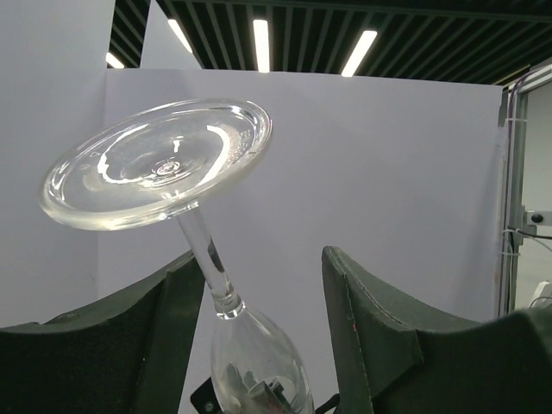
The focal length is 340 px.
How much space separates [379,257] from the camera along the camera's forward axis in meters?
0.836

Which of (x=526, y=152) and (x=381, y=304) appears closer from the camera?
(x=381, y=304)

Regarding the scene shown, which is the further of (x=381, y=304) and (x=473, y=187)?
(x=473, y=187)

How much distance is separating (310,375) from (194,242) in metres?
0.853

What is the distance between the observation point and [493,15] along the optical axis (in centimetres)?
230.7

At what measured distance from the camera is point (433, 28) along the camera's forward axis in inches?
100.52

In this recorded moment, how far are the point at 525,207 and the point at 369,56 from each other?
2.653 m

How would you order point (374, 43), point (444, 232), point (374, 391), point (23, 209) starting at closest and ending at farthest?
1. point (374, 391)
2. point (23, 209)
3. point (444, 232)
4. point (374, 43)

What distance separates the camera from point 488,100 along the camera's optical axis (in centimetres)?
81.9

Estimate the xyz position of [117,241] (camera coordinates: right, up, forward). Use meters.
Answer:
(-0.413, -0.075, 0.862)

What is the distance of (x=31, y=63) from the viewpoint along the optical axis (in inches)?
23.94

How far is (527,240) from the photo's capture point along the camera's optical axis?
87.0 centimetres

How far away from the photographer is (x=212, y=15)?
2632 millimetres

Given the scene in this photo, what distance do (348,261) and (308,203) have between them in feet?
2.338

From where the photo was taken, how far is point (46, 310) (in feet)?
2.278

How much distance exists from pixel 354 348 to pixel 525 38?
3.427 m

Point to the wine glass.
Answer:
(194, 237)

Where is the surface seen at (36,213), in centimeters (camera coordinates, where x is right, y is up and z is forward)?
(-47.0, -0.4, 64.8)
